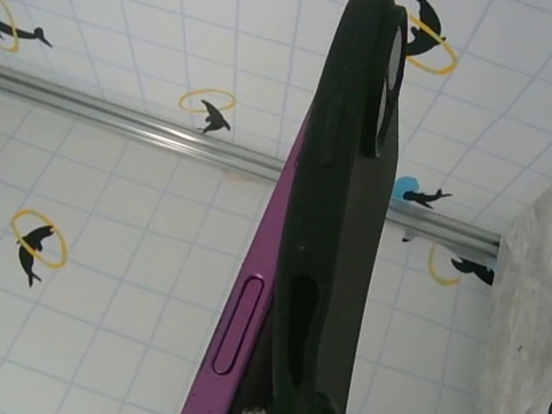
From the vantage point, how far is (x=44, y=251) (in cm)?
78.6

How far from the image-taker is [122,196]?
2.746 feet

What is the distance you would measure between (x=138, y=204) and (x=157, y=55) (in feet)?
0.769

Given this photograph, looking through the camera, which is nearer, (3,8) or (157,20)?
(157,20)

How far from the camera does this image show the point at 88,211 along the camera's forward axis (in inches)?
32.30

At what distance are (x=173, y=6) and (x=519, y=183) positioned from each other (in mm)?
509

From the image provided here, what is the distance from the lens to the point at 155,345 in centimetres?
74.1

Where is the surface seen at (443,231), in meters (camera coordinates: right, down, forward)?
(0.270, 0.040, 0.837)

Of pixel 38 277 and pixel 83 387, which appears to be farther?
pixel 38 277

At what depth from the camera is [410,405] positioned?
73.5cm

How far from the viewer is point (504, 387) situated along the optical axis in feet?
1.961

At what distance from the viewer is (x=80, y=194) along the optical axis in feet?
2.732

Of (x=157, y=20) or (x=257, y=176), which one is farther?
(x=257, y=176)

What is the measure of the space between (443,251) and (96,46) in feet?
2.022

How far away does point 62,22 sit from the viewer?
2.432 feet

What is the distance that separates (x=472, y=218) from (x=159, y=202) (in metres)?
0.496

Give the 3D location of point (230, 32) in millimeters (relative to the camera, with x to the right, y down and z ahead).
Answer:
(-56, -214, 654)

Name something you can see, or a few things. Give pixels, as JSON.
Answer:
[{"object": "case", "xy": [332, 176]}]
